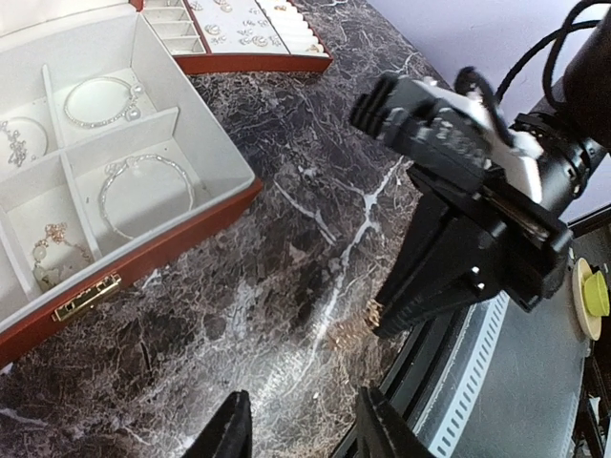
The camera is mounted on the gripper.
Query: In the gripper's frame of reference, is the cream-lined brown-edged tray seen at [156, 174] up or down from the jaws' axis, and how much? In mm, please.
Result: Up 37 mm.
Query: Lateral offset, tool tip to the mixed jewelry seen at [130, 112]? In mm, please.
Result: Left 130 mm.
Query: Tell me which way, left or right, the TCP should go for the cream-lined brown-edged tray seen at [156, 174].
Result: Left.
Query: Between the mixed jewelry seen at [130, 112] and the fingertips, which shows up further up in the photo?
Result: The mixed jewelry seen at [130, 112].
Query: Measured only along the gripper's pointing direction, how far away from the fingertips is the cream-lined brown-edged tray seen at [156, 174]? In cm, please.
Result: 14.7 cm.
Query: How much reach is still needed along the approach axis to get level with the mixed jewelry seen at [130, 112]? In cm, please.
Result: 17.0 cm.
